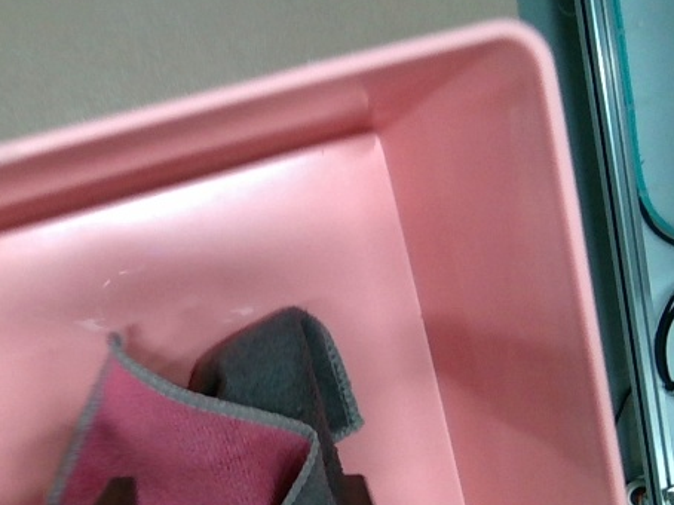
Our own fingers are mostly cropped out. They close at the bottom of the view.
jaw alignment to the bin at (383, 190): right by 6 cm; up by 9 cm
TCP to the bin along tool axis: 10 cm
